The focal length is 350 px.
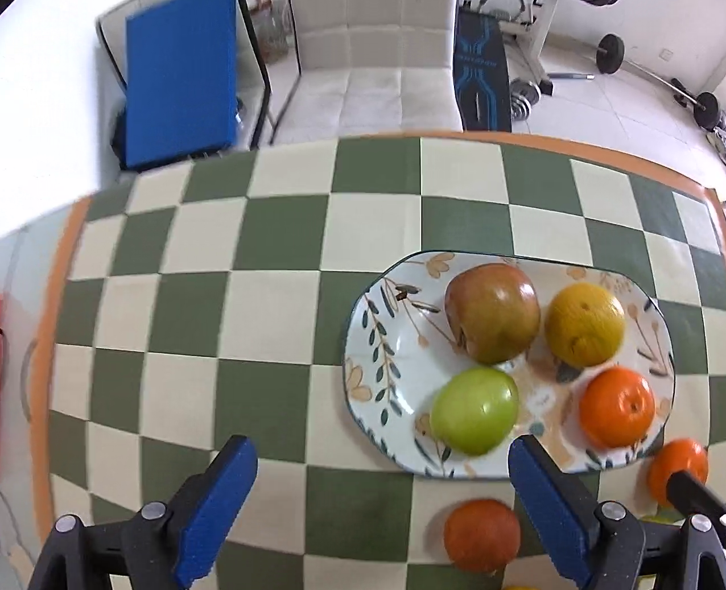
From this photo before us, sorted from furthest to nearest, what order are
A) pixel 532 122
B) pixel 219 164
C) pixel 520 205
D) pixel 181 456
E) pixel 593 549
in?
pixel 532 122
pixel 219 164
pixel 520 205
pixel 181 456
pixel 593 549

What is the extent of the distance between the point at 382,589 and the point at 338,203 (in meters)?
0.323

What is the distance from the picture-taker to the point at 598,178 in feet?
0.976

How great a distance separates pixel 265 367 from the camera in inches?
10.21

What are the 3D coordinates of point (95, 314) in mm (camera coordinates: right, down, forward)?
(-285, 9, 290)

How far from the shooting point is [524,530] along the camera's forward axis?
202 millimetres

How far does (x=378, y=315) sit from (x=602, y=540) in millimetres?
204

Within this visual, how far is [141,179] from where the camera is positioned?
341 mm

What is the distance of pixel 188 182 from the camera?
1.076ft

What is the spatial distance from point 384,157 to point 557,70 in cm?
188.0

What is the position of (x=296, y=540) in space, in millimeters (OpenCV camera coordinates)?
(-54, 185, 214)

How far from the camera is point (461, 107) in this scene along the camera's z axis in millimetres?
1121

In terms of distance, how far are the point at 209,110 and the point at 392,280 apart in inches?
27.39

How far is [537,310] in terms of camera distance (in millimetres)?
202

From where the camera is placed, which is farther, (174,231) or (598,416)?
(174,231)

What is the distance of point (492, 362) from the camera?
0.680 ft

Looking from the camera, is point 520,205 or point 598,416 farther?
point 520,205

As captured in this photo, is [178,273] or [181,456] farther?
[178,273]

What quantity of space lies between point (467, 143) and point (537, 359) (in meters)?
0.217

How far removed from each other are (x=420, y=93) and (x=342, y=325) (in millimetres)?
731

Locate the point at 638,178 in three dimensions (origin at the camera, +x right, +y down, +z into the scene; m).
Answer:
(0.315, -0.150, 0.297)

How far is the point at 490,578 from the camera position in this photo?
19.1cm

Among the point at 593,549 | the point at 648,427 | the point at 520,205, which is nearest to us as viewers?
the point at 593,549
